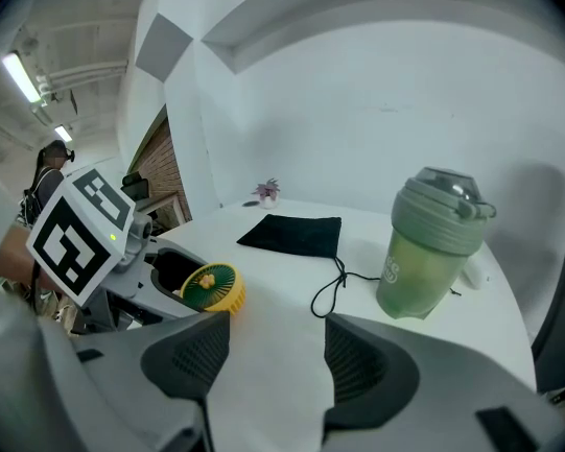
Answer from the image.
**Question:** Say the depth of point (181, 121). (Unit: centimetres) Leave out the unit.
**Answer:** 59.2

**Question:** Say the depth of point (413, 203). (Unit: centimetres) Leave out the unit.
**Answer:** 10.1

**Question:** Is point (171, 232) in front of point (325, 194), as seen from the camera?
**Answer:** yes

